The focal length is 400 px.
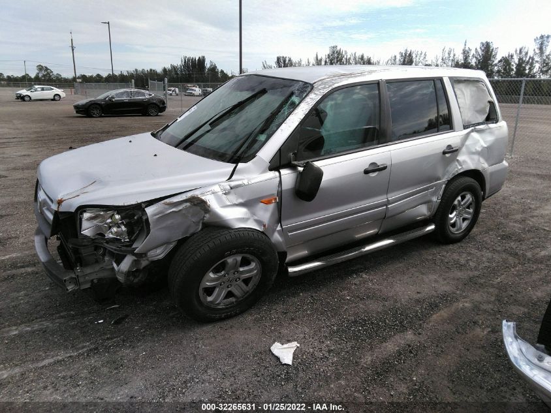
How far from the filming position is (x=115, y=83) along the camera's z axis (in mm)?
38357

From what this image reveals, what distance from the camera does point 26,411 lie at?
227 cm

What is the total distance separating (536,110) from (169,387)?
13381mm

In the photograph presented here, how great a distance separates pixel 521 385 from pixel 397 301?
3.55 ft

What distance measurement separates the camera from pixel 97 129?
48.2 ft

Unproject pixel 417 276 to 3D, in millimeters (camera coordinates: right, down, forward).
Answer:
(1383, 680, 3860)

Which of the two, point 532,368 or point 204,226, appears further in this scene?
point 204,226

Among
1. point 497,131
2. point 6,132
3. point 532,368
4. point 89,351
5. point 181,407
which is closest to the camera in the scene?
point 532,368

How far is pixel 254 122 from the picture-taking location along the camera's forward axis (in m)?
3.29

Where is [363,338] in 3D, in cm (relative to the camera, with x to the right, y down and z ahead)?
(65, 98, 294)

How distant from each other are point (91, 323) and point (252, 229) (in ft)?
4.74

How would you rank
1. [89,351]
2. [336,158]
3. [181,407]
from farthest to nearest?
1. [336,158]
2. [89,351]
3. [181,407]

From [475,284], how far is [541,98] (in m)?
9.71

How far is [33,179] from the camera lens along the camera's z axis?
23.8 ft

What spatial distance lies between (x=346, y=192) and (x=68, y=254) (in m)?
2.24

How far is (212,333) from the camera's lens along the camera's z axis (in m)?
2.96

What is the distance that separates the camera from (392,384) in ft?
8.26

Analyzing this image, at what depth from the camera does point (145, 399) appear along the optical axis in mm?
2372

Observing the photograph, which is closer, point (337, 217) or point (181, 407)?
point (181, 407)

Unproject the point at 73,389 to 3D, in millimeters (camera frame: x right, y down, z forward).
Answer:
(-1242, 1124, 2439)

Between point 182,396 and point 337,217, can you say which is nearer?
point 182,396

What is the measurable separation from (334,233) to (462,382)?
1474 mm

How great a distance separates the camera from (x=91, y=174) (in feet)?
9.82
